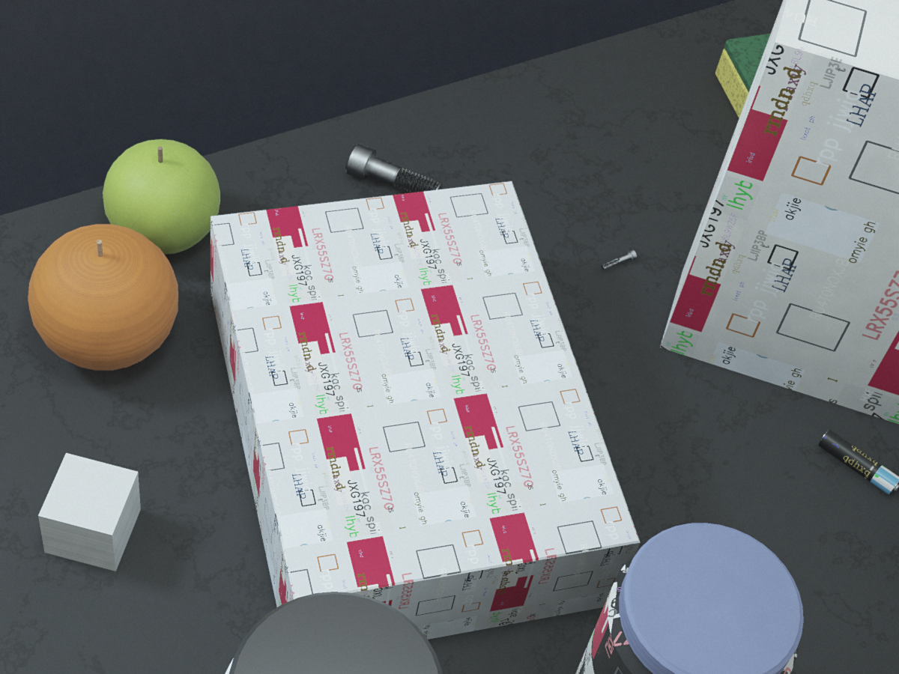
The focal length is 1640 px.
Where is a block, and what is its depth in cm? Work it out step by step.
Location: (90, 511)
Endpoints: (76, 560), (102, 463)
Size in the image = sqrt((102 - 76)^2 + (560 - 463)^2) = 100 px
Actual size: about 4.7 cm
Distance from the camera = focal length * actual size / size in the image = 1640 * 4.7 / 100 = 77.1 cm
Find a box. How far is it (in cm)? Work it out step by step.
Location: (416, 410)
Endpoints: (378, 197), (470, 631)
Size in the image = sqrt((470 - 378)^2 + (631 - 197)^2) = 444 px
Actual size: about 22.5 cm
Distance from the camera = focal length * actual size / size in the image = 1640 * 22.5 / 444 = 83.1 cm
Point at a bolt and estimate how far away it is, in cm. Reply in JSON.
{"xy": [629, 255], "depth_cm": 91.5}
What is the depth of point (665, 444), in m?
0.848
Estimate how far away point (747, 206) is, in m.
0.783
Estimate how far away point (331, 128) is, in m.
0.951
